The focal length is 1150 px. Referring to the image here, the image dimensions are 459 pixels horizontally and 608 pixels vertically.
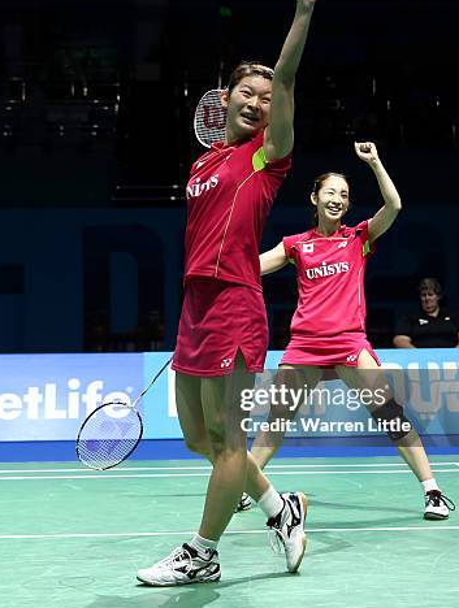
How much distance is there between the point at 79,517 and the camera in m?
5.78

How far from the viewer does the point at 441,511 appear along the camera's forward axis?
215 inches

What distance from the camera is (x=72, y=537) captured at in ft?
17.0

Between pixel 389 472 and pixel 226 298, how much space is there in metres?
4.02

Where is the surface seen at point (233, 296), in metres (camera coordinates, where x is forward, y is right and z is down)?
(3.87, 0.01, -0.02)

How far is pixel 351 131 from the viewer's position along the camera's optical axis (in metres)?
14.5

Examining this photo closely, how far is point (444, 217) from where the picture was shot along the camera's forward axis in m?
13.1

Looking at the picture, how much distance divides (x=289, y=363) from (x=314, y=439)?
3.09 meters

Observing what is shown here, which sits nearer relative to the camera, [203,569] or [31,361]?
[203,569]

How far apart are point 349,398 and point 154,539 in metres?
4.21

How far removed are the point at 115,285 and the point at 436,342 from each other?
5.19m

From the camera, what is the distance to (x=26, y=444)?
8.64 metres

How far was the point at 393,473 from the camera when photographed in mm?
7503

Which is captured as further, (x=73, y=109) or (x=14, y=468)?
(x=73, y=109)

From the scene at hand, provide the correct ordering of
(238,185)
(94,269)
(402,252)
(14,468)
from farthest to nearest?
(94,269)
(402,252)
(14,468)
(238,185)

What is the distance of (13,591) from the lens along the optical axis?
3.99 meters

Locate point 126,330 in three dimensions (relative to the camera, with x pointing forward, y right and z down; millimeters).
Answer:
(13278, -1182, 306)

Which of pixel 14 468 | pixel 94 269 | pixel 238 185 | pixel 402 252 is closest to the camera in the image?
pixel 238 185

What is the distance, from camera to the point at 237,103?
3.89 m

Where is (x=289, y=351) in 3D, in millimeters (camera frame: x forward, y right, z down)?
(5964, 310, 246)

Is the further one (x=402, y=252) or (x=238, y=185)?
(x=402, y=252)

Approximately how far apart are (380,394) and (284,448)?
3094 millimetres

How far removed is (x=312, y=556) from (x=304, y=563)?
0.15 metres
